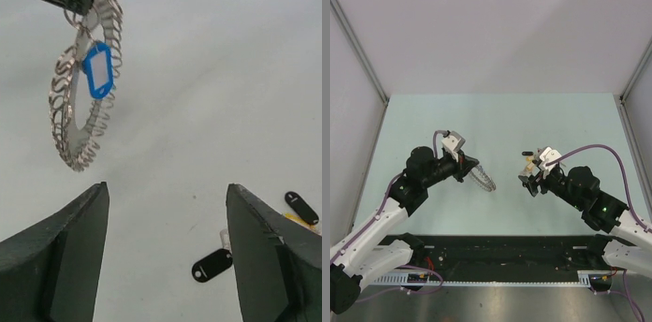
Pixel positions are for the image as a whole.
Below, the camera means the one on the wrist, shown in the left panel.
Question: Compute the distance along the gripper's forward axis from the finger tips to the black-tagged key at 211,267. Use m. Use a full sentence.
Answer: Ignoring sideways offset, the black-tagged key at 211,267 is ahead of the fingertips along the approach axis by 0.064 meters.

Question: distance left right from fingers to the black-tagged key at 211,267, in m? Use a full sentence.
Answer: The off-center distance of the black-tagged key at 211,267 from the gripper centerline is 0.044 meters right.

